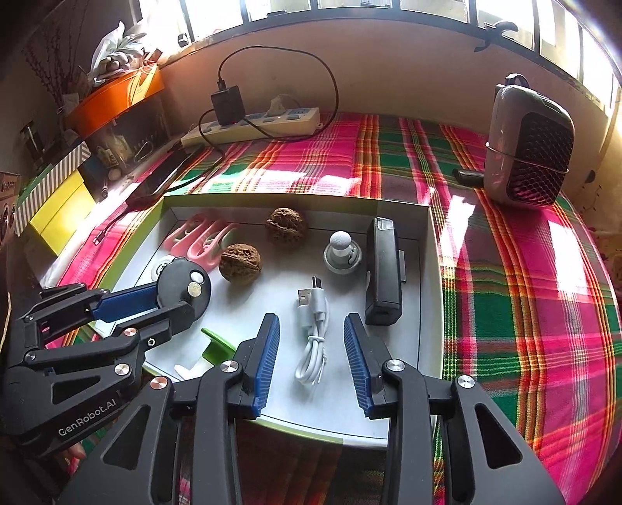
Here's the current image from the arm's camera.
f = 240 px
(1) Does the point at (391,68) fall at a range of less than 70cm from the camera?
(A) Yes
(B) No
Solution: (A) Yes
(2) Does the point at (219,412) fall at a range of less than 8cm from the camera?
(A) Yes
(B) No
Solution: (A) Yes
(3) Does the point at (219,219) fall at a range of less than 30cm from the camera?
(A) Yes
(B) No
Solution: (A) Yes
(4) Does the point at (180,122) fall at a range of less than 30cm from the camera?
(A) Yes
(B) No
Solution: (B) No
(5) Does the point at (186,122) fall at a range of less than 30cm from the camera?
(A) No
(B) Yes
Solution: (A) No
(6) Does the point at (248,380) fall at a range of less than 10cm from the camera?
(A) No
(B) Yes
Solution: (B) Yes
